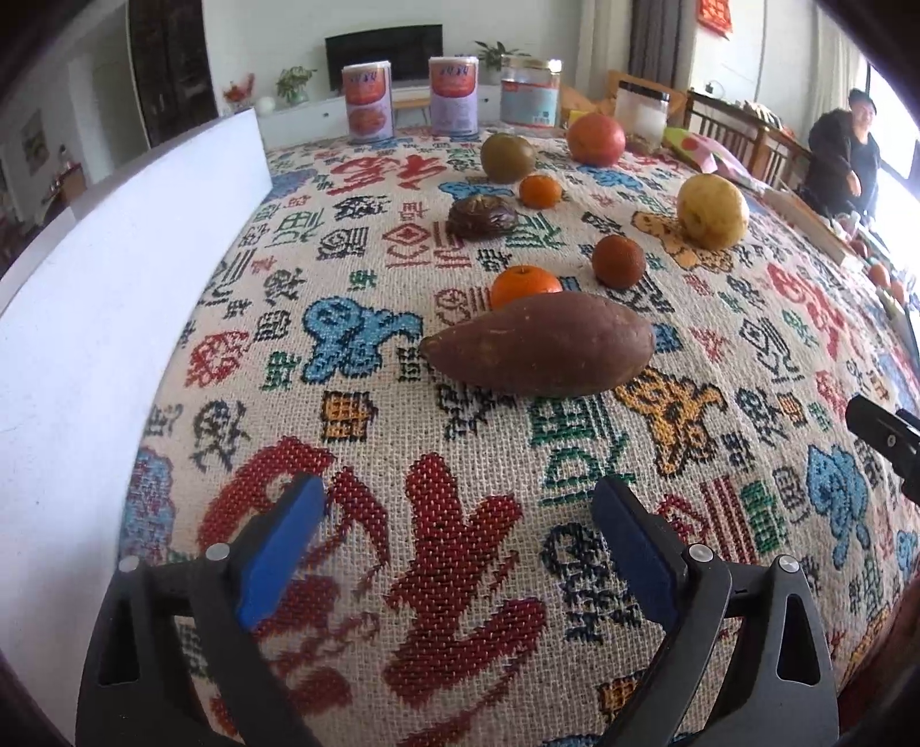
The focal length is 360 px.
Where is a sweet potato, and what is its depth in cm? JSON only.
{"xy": [541, 343], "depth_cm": 11.7}
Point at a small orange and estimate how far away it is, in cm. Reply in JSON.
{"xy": [525, 283], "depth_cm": 14.5}
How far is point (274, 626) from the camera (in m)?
0.082
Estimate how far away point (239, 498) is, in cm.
11.0
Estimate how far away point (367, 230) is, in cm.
22.4
